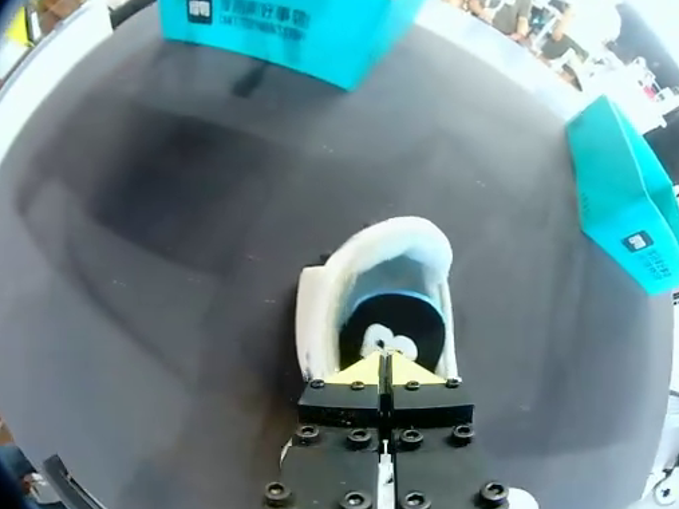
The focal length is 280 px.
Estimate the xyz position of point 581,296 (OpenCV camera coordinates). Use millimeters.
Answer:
(342, 64, 290)

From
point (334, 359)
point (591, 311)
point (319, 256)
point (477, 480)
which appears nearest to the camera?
point (477, 480)

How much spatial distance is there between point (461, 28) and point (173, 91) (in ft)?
2.081

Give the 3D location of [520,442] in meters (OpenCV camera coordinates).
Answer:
(0.190, 0.216, 0.214)

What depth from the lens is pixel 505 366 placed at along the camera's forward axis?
0.790 feet

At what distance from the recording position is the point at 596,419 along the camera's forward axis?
9.18 inches

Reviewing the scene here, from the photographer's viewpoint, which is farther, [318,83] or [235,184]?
[318,83]

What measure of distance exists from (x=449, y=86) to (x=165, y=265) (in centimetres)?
44.6

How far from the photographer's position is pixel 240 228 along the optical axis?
23.8 cm

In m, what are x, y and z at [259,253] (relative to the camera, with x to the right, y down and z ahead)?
(-0.069, 0.000, 0.235)

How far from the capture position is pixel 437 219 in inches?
10.94

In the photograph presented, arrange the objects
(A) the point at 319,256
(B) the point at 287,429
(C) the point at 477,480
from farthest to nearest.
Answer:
(A) the point at 319,256
(B) the point at 287,429
(C) the point at 477,480

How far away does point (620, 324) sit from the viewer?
0.294m

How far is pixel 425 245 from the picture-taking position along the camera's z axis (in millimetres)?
136

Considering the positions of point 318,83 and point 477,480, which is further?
point 318,83

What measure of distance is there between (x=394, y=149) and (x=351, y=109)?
0.074 metres

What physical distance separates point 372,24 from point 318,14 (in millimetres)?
65

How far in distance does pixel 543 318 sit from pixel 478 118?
299 mm

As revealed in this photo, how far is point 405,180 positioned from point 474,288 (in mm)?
135

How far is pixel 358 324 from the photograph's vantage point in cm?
14.0

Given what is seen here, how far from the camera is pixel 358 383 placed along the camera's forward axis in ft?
0.265

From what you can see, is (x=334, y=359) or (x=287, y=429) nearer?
(x=334, y=359)

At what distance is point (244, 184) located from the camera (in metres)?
0.251
